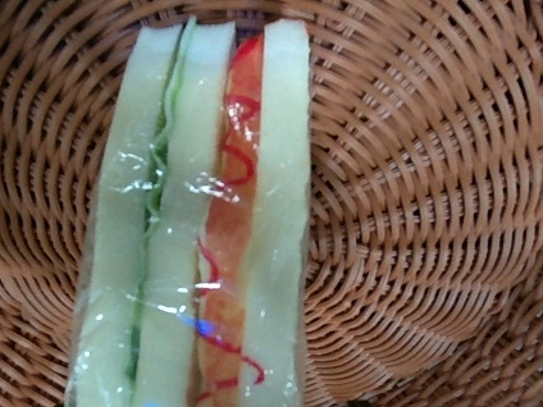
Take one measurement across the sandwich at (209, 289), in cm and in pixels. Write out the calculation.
Actual size ≈ 5.3 cm
Endpoints: (81, 282), (301, 295)
Size in the image = sqrt((301 - 81)^2 + (295 - 282)^2) = 220 px
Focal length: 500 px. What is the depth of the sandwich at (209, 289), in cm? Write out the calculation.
Distance = focal length * actual size / size in the image = 500 * 5.3 / 220 = 12.0 cm
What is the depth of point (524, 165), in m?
0.16
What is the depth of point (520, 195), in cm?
16.7
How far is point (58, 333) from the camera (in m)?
0.22
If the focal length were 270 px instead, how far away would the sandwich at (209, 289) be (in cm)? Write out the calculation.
Distance = focal length * actual size / size in the image = 270 * 5.3 / 220 = 6.5 cm
